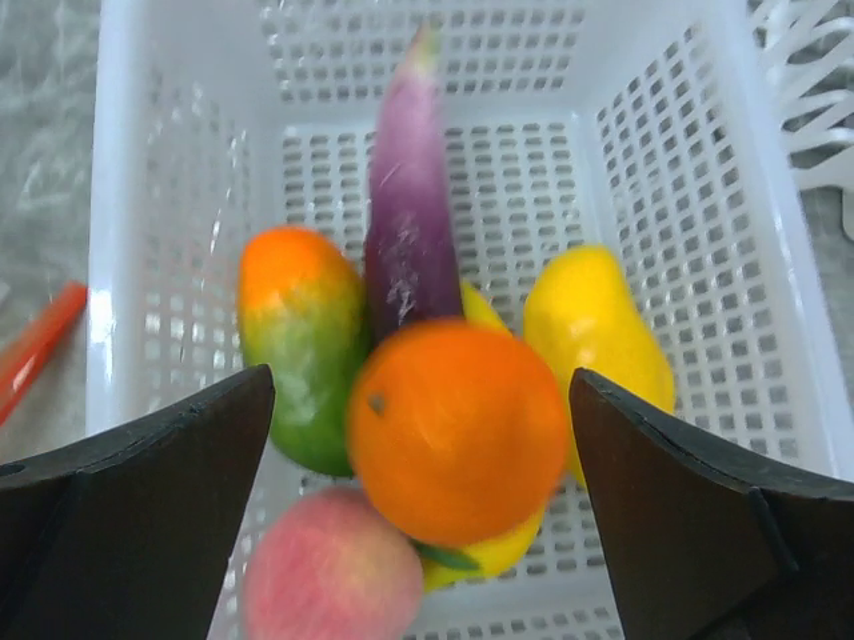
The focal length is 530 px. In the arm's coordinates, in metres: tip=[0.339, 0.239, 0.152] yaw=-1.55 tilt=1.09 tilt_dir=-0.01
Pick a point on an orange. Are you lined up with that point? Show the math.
Orange: at (458, 430)
Spot straight below the gripper: (419, 390)
Gap right in the picture ≈ 0.014 m
Gap up in the picture ≈ -0.013 m
Picture right, in the arm's axes = (cos(yaw), sin(yaw)) = (cos(-1.55), sin(-1.55)) = (0.021, -1.000)
Picture up, in the arm's axes = (-sin(yaw), cos(yaw)) = (1.000, 0.021)
Move = gap right · picture right + gap up · picture up = 0.014 · (0.021, -1.000) + (-0.013) · (1.000, 0.021) = (-0.013, -0.014) m
Target = tip + move = (0.339, 0.239) + (-0.013, -0.014) = (0.326, 0.225) m
Distance to move = √((-0.013)² + (-0.014)²) = 0.019 m
Lined up (within 0.02 m)? 0.019 < 0.02, so yes
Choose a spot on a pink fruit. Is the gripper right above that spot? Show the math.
Pink fruit: at (334, 574)
Spot straight below the gripper: (419, 390)
Gap right in the picture ≈ -0.031 m
Gap up in the picture ≈ -0.066 m
Picture right, in the arm's axes = (cos(yaw), sin(yaw)) = (cos(-1.55), sin(-1.55)) = (0.021, -1.000)
Picture up, in the arm's axes = (-sin(yaw), cos(yaw)) = (1.000, 0.021)
Move = gap right · picture right + gap up · picture up = -0.031 · (0.021, -1.000) + (-0.066) · (1.000, 0.021) = (-0.067, 0.030) m
Target = tip + move = (0.339, 0.239) + (-0.067, 0.030) = (0.272, 0.269) m
Distance to move = √((-0.067)² + 0.030²) = 0.073 m
Lined up (within 0.02 m)? 0.073 ≥ 0.02, so no
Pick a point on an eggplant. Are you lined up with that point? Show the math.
Eggplant: at (410, 259)
Spot straight below the gripper: (419, 390)
Gap right in the picture ≈ -0.004 m
Gap up in the picture ≈ 0.058 m
Picture right, in the arm's axes = (cos(yaw), sin(yaw)) = (cos(-1.55), sin(-1.55)) = (0.021, -1.000)
Picture up, in the arm's axes = (-sin(yaw), cos(yaw)) = (1.000, 0.021)
Move = gap right · picture right + gap up · picture up = -0.004 · (0.021, -1.000) + 0.058 · (1.000, 0.021) = (0.058, 0.005) m
Target = tip + move = (0.339, 0.239) + (0.058, 0.005) = (0.397, 0.244) m
Distance to move = √(0.058² + 0.005²) = 0.058 m
Lined up (within 0.02 m)? 0.058 ≥ 0.02, so no
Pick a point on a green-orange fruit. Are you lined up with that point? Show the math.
Green-orange fruit: at (300, 292)
Spot straight below the gripper: (419, 390)
Gap right in the picture ≈ -0.050 m
Gap up in the picture ≈ 0.044 m
Picture right, in the arm's axes = (cos(yaw), sin(yaw)) = (cos(-1.55), sin(-1.55)) = (0.021, -1.000)
Picture up, in the arm's axes = (-sin(yaw), cos(yaw)) = (1.000, 0.021)
Move = gap right · picture right + gap up · picture up = -0.050 · (0.021, -1.000) + 0.044 · (1.000, 0.021) = (0.043, 0.051) m
Target = tip + move = (0.339, 0.239) + (0.043, 0.051) = (0.382, 0.290) m
Distance to move = √(0.043² + 0.051²) = 0.067 m
Lined up (within 0.02 m)? 0.067 ≥ 0.02, so no
